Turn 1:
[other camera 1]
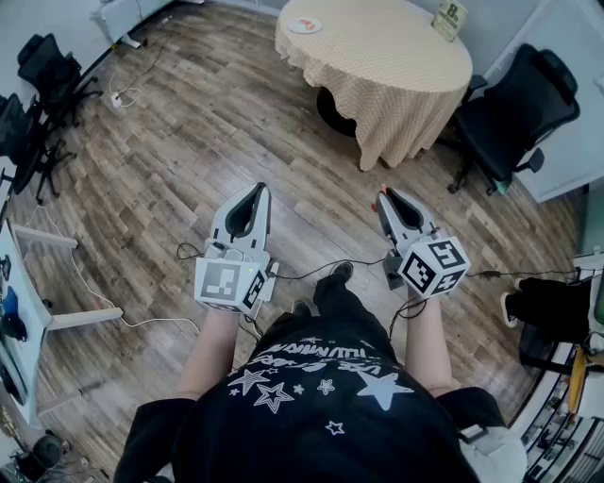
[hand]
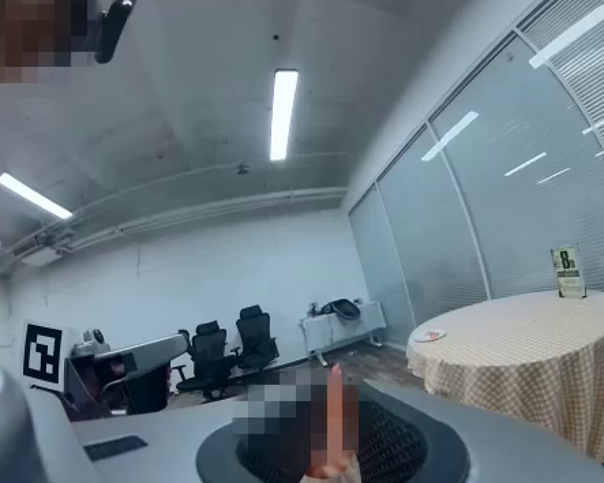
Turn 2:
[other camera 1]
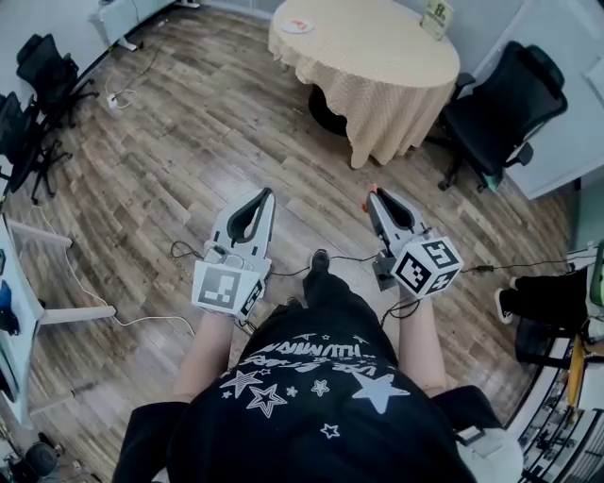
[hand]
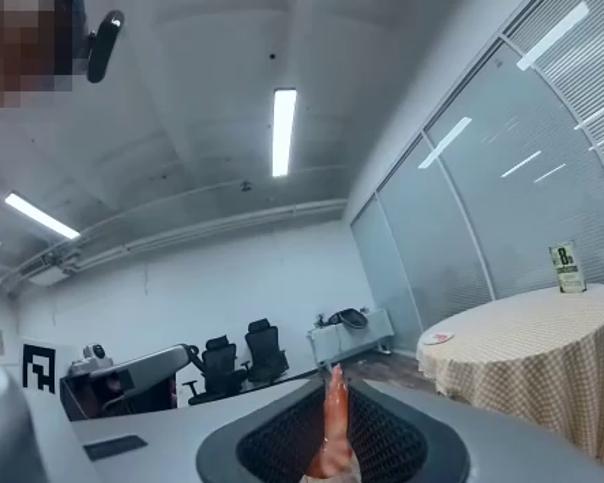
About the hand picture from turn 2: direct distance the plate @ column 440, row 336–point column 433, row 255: 129 cm
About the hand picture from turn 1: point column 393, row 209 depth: 239 cm
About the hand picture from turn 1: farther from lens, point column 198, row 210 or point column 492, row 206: Point column 198, row 210
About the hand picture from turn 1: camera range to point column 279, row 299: 326 cm
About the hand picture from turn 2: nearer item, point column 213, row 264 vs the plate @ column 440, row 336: The plate @ column 440, row 336
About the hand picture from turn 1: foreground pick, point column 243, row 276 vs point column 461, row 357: Point column 461, row 357
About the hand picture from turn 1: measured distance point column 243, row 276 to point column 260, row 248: 53 cm
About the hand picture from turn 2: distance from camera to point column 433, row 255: 184 cm
